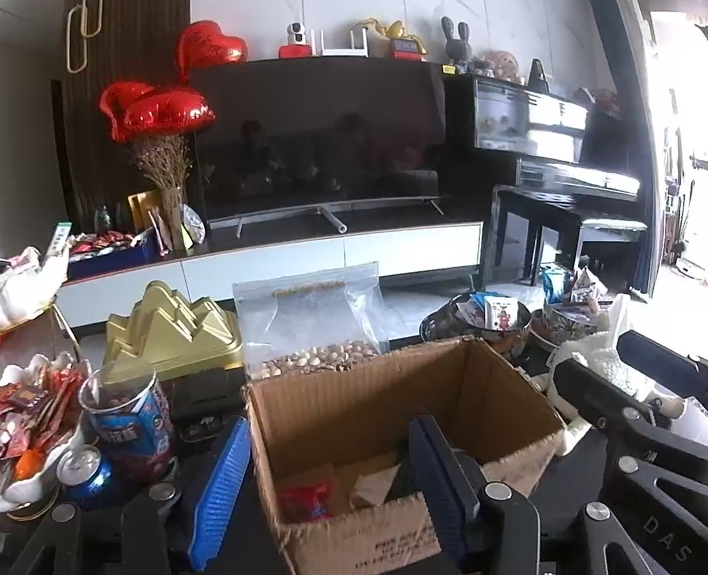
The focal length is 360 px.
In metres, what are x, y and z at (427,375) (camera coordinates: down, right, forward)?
(0.088, 0.077, 0.352)

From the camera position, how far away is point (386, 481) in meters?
0.34

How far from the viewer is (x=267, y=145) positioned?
4.752 ft

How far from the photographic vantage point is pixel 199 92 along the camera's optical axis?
1.25 meters

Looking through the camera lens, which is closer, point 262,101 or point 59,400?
point 59,400

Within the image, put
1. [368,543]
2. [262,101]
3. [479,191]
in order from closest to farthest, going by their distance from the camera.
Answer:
1. [368,543]
2. [262,101]
3. [479,191]

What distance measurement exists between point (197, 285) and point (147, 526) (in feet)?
4.47

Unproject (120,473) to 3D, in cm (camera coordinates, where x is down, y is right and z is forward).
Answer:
(20.1, -26.0, 29.4)

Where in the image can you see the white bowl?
(15, 487)

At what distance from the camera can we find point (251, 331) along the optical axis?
47.1 cm

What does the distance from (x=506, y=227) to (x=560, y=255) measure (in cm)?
48.7

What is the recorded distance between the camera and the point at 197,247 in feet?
4.42

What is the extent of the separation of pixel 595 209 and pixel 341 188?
1395mm

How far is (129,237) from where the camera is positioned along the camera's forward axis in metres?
1.25

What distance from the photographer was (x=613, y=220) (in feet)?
4.98

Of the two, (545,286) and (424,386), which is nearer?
(424,386)

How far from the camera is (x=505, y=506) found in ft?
0.23

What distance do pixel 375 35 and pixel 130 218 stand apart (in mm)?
1430
